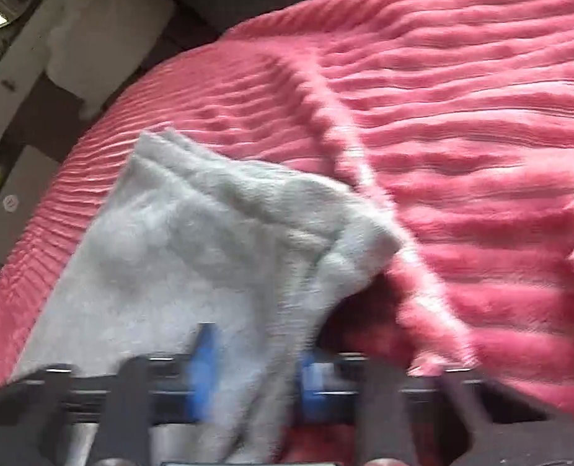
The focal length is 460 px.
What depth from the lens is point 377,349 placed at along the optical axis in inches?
4.96

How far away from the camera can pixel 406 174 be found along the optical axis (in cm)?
16.0

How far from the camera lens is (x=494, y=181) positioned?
12.9cm

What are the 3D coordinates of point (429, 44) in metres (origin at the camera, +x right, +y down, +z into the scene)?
(0.067, -0.087, 0.197)

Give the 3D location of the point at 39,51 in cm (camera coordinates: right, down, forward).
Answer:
(-82.0, -61.3, 131.0)

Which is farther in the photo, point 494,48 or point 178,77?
point 178,77

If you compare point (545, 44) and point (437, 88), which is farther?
point (437, 88)

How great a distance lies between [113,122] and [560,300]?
1.832 ft

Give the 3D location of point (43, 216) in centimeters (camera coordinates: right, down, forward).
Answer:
(-32.7, -2.2, 56.4)

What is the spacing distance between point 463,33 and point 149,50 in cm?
140.0

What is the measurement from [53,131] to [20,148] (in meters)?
0.137

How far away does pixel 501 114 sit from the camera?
0.457ft

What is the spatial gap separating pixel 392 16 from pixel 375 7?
2.3 centimetres

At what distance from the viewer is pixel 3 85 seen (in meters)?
1.270

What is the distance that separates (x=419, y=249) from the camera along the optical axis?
0.459ft

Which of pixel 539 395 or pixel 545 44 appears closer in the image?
pixel 539 395

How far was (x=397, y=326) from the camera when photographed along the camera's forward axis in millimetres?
127

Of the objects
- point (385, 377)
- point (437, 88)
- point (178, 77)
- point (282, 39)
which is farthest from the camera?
point (178, 77)

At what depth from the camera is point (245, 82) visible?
318mm

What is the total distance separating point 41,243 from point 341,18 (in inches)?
17.58

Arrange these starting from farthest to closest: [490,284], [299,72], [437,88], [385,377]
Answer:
[299,72], [437,88], [490,284], [385,377]

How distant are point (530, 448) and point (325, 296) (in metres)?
0.069

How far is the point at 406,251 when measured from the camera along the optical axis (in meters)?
0.130
